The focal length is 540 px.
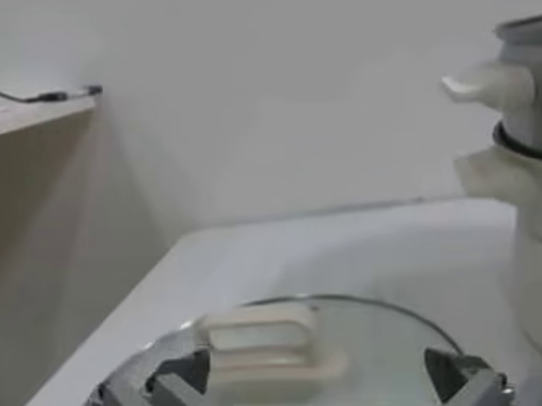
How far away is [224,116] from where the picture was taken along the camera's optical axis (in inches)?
29.01

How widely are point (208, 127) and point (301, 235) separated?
0.203 m

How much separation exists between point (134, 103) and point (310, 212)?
0.287m

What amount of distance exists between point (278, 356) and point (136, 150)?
0.493 meters

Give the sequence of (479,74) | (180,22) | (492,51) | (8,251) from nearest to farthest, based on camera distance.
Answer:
(479,74) < (492,51) < (180,22) < (8,251)

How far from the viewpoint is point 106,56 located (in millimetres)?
748

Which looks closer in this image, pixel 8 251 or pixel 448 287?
pixel 448 287

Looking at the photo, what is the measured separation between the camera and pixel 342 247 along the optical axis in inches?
24.20

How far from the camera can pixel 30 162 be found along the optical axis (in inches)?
31.97

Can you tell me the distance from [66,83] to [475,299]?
24.23 inches

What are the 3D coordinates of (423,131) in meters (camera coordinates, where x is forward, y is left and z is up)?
(0.689, -0.197, 0.092)

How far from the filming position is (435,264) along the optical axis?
0.528 m

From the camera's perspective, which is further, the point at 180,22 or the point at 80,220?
the point at 80,220

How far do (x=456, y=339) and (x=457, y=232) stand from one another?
21.8cm

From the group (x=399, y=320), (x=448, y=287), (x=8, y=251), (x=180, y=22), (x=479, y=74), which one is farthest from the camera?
(x=8, y=251)

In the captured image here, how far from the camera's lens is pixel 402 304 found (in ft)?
1.525

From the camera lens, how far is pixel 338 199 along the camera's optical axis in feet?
2.418

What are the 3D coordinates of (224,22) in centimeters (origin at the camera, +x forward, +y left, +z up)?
(70.3, 5.9, 23.1)

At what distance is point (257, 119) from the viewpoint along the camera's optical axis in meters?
0.729

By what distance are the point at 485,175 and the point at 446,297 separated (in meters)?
0.158

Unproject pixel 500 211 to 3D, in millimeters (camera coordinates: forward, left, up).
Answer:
(628, -273, -10)

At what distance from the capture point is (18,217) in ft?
2.762

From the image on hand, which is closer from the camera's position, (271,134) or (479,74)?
(479,74)
